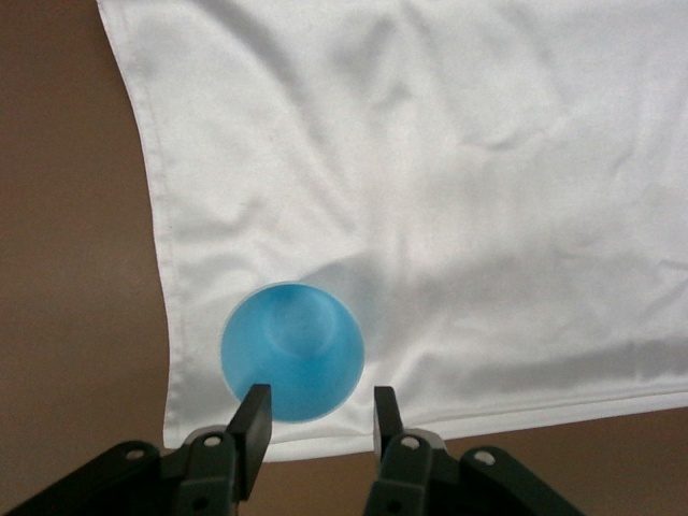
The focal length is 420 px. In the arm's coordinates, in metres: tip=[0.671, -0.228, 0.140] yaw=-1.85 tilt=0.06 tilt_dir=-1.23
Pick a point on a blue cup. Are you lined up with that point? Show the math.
Blue cup: at (292, 350)
Going straight down, the gripper lands at: (323, 365)
Offset right in the picture ~ -0.017 m
Offset up in the picture ~ 0.009 m
Picture right, in the arm's axes = (cos(yaw), sin(yaw)) = (cos(-1.85), sin(-1.85)) = (-0.276, -0.961)
Picture up, in the arm's axes = (-sin(yaw), cos(yaw)) = (0.961, -0.276)
Move = offset right * picture right + offset up * picture up = -0.017 * (-0.276, -0.961) + 0.009 * (0.961, -0.276) = (0.013, 0.014) m
Target = tip + move = (0.671, -0.228) + (0.013, 0.014) = (0.684, -0.214) m
Length of the move = sqrt(0.013**2 + 0.014**2) = 0.019 m
Lined up (within 0.02 m)? 0.019 < 0.02, so yes
